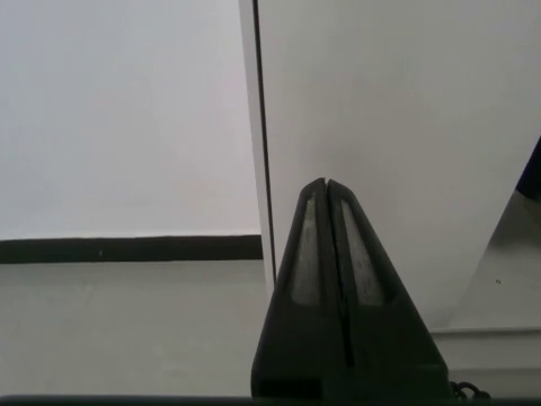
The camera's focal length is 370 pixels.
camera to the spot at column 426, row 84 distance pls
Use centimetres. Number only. 29.7
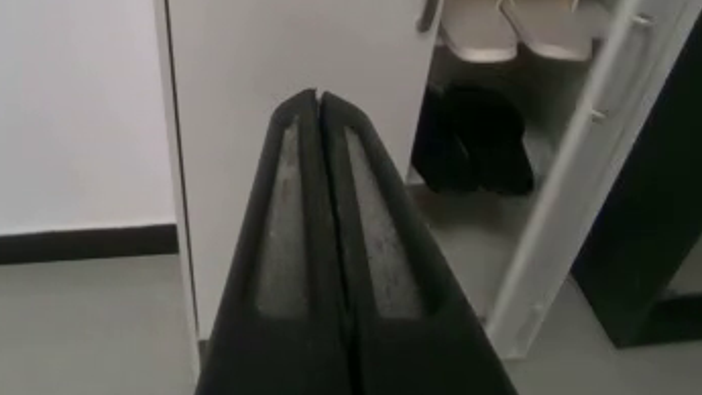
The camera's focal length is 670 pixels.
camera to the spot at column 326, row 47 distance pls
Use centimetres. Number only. 63.8
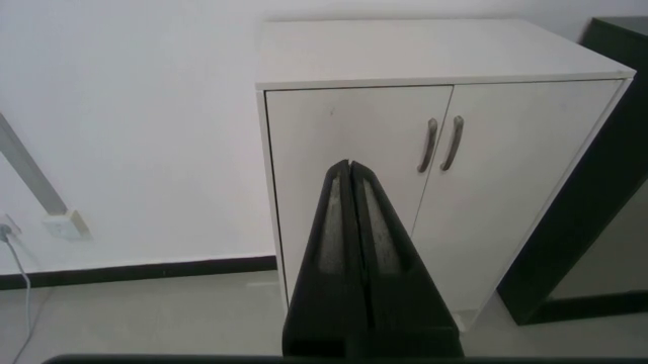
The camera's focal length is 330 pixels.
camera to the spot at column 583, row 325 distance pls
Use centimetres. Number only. 107.3
